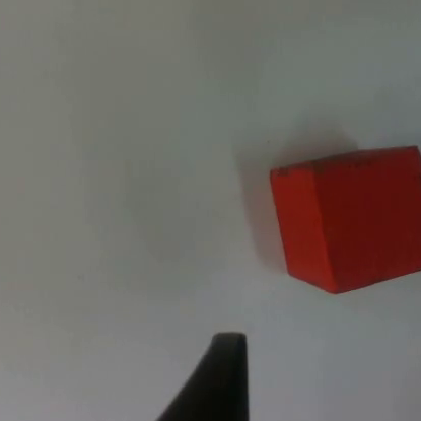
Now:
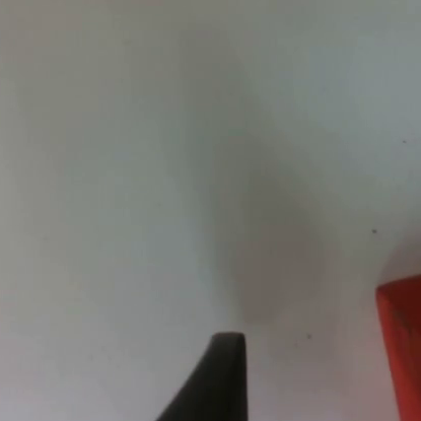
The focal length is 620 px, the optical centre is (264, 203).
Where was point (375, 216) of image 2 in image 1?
[271, 136]
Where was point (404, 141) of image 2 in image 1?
[284, 98]
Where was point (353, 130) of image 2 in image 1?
[260, 91]
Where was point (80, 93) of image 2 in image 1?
[123, 63]
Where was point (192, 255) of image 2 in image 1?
[178, 152]
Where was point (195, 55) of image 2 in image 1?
[181, 47]
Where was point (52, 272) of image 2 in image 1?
[103, 157]
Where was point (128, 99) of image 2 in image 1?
[147, 67]
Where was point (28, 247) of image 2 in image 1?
[91, 142]
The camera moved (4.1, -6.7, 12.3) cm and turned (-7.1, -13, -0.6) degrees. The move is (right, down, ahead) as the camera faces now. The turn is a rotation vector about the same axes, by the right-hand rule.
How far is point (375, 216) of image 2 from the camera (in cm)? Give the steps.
In image 1: (271, 136)
Lens distortion: small
Without the rotation = (271, 136) rotated by (7.1, 13, 0.6) degrees = (418, 54)
Parallax in y = 54 - 216 = -162 px
Pixels from centre = 54 - 203 = -149 px
Depth = (focal length · move down - pixels from centre · move ahead) / parallax = (620 · (-6.7) - (-149) · 12.3) / (-162) = (-4154 - (-1832.7)) / (-162) = -2321.3 / (-162) = 14.3 cm
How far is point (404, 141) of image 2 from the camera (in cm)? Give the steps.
In image 1: (284, 98)
Lens distortion: small
Without the rotation = (284, 98) rotated by (7.1, 13, 0.6) degrees = (433, 12)
Parallax in y = 12 - 141 = -129 px
Pixels from centre = 12 - 203 = -191 px
Depth = (focal length · move down - pixels from centre · move ahead) / parallax = (620 · (-6.7) - (-191) · 12.3) / (-129) = (-4154 - (-2349.3)) / (-129) = -1804.7 / (-129) = 14.0 cm
